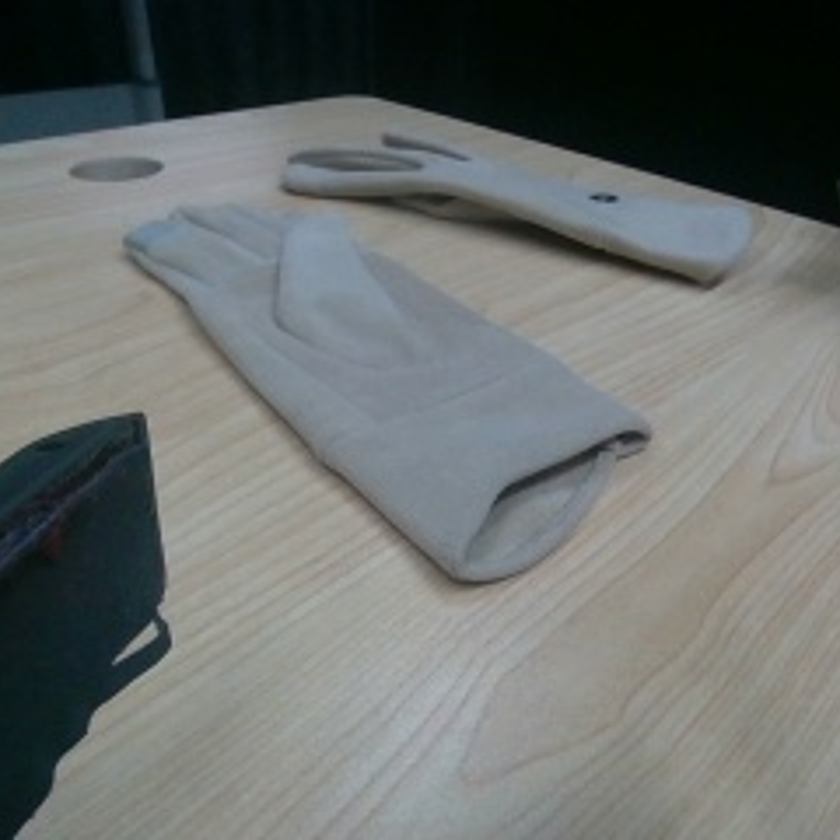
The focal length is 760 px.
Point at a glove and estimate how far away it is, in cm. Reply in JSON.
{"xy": [677, 236], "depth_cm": 35.2}
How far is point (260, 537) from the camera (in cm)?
18.8
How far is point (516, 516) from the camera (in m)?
0.20
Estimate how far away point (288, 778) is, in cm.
13.6
